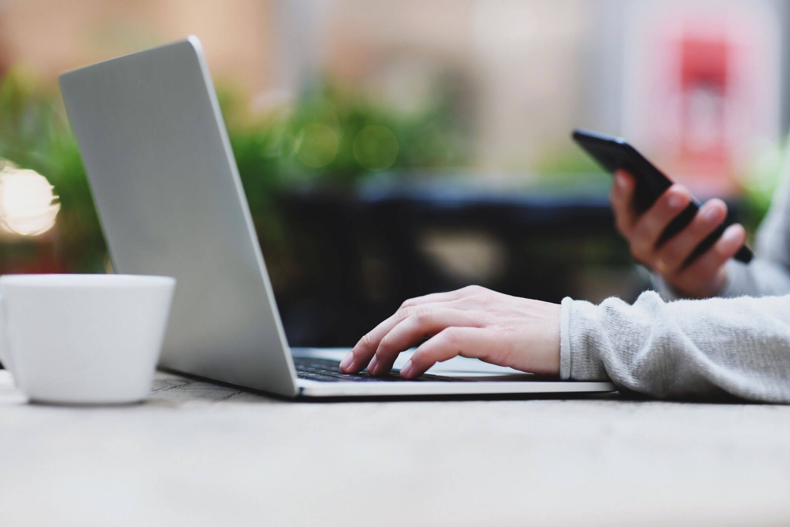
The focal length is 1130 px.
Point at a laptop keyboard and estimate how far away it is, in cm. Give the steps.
Pixel: (335, 374)
Opposite edges: (294, 365), (467, 379)
Apparent span = √((467 − 294)² + (379 − 365)²) = 174 px
Real span ≈ 10.5 cm
Depth = focal length × real span / apparent span = 1130 × 10.5 / 174 = 68.2 cm
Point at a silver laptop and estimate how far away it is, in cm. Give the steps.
Pixel: (214, 234)
Opposite edges: (64, 76), (372, 392)
Apparent span = √((372 − 64)² + (392 − 76)²) = 441 px
Real span ≈ 24.1 cm
Depth = focal length × real span / apparent span = 1130 × 24.1 / 441 = 61.8 cm
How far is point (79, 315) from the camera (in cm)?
55.0
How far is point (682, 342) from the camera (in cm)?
61.8
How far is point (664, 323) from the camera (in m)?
0.626
